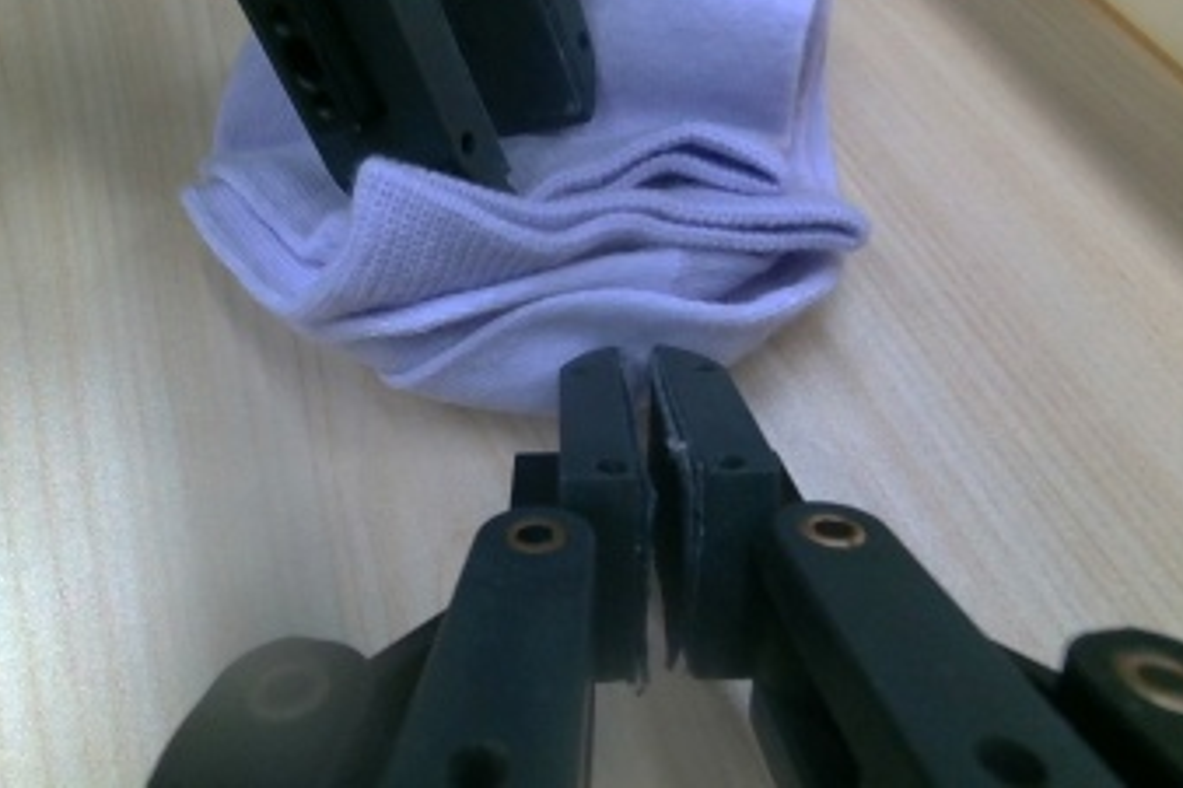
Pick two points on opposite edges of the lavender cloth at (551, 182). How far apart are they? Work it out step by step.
Actual span ≈ 9.0 cm
Endpoints: (232, 270), (823, 108)
Apparent span = √((823 − 232)² + (270 − 108)²) = 613 px
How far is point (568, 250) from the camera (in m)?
0.095
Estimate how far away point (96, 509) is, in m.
0.116
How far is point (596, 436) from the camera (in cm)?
7.4
